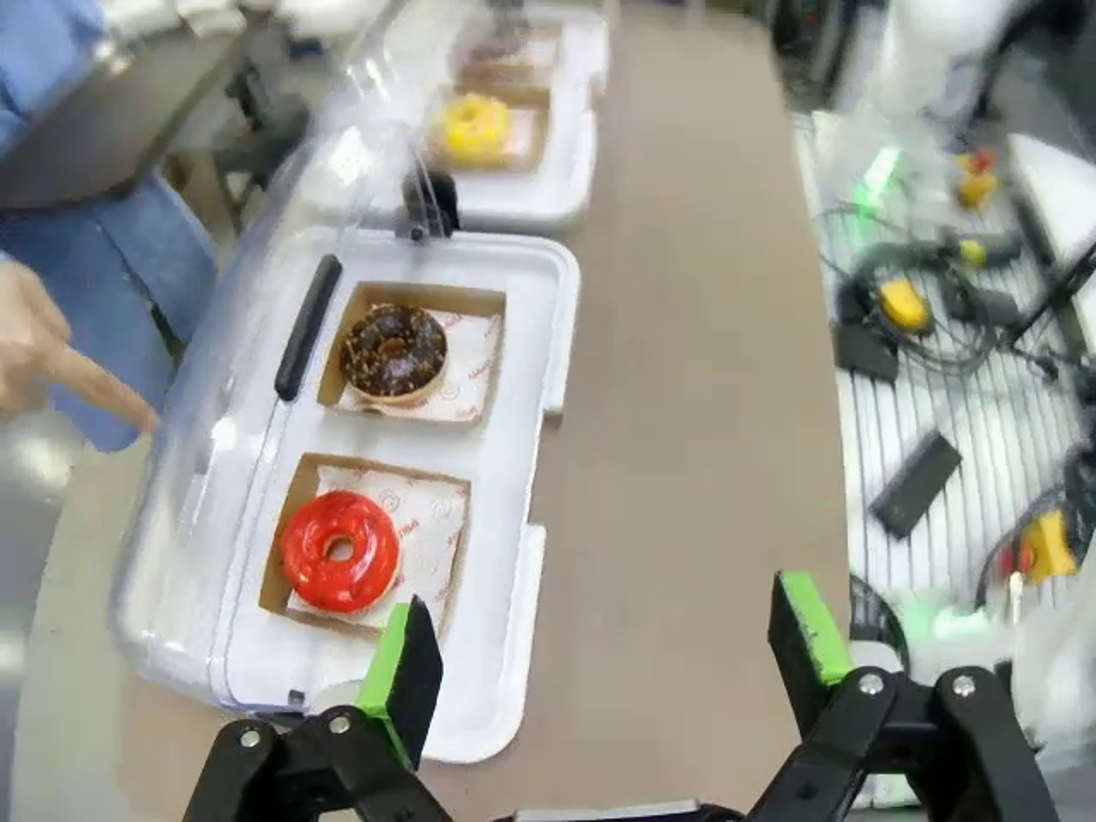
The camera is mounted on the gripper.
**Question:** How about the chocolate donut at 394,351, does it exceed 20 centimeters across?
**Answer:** No

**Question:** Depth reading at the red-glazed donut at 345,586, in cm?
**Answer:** 42

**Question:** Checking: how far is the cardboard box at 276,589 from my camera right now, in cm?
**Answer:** 42

